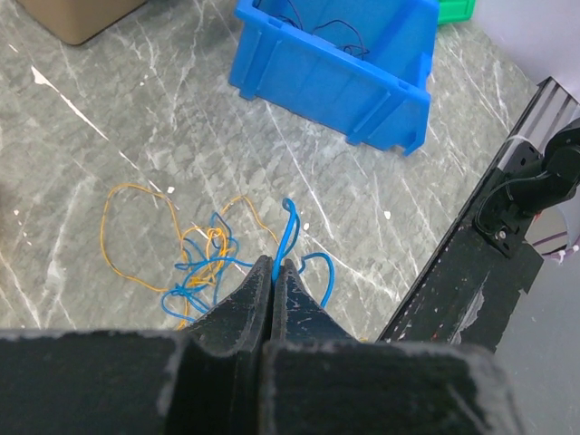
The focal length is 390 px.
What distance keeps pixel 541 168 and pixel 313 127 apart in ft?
0.947

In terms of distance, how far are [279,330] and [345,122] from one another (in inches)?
15.82

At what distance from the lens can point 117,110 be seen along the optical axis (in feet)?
1.277

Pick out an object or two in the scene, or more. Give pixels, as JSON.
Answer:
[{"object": "blue cable", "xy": [285, 237]}]

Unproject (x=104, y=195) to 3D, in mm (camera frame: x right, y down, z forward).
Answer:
(-169, -20, 358)

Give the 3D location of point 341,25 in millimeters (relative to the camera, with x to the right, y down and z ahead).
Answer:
(64, -240, 488)

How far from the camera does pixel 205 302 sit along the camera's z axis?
1.171ft

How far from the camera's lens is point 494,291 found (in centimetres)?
47.1

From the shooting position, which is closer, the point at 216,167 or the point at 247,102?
the point at 216,167

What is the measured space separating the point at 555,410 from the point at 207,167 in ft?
1.587

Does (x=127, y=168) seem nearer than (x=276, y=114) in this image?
Yes

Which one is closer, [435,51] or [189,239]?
[189,239]

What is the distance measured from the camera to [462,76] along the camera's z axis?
598 millimetres

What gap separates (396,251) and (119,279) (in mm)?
292

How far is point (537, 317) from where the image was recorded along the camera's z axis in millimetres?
484

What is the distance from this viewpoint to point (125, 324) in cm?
32.9

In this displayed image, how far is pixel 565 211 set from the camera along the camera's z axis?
22.52 inches

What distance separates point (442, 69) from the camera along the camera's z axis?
23.15 inches
